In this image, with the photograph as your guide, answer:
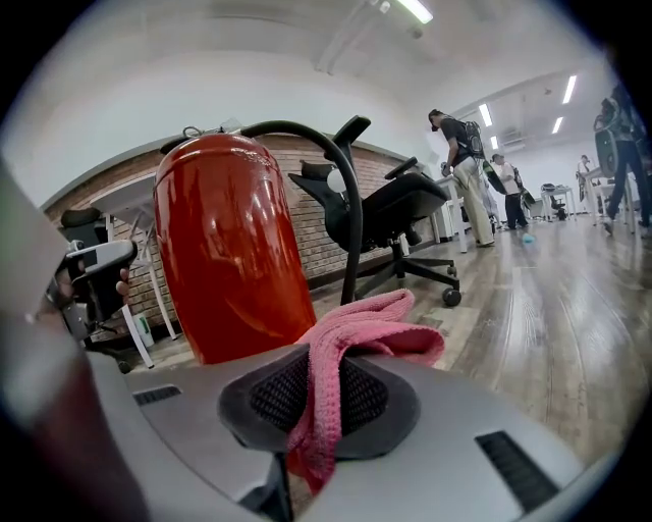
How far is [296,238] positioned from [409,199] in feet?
2.992

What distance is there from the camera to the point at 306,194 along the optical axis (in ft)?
4.107

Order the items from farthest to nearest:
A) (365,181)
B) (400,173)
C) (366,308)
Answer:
(365,181), (400,173), (366,308)

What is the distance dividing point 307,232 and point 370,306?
120.9 cm

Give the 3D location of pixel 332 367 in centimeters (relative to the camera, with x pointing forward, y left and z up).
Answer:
(8.7, -0.6, -6.3)

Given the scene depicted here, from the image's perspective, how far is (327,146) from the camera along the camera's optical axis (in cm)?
14.0

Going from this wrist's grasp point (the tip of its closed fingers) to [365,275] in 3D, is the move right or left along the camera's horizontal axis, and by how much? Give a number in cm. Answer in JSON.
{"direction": "right", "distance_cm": 25.8}

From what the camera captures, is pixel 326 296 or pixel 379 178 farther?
pixel 379 178

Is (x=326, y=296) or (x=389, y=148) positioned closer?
(x=326, y=296)

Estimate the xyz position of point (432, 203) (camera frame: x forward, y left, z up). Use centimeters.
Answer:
(52.8, -44.4, 26.0)

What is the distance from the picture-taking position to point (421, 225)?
2.151m

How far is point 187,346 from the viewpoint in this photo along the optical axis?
588 millimetres

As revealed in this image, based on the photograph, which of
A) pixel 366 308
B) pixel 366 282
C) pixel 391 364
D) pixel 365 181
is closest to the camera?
pixel 391 364

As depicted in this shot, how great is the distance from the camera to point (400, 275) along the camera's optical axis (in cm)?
76.6

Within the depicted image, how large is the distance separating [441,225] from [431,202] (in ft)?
7.780

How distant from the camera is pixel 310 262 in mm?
1272

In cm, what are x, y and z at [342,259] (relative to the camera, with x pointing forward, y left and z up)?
(141.3, -17.6, 7.0)

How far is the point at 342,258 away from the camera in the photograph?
4.637 ft

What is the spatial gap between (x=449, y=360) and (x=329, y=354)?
358 millimetres

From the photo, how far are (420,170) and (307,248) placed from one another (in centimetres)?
248.9

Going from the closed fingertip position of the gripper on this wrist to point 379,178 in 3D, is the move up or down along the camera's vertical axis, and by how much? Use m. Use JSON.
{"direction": "up", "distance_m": 1.138}

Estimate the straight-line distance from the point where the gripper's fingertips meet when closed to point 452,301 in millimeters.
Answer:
579

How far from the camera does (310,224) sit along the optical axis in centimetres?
127.1

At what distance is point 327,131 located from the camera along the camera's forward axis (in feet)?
4.041

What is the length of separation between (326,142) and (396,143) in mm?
2496

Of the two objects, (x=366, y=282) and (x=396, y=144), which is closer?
(x=366, y=282)

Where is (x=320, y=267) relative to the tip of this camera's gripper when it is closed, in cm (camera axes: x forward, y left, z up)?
(120.4, 2.1, 4.8)
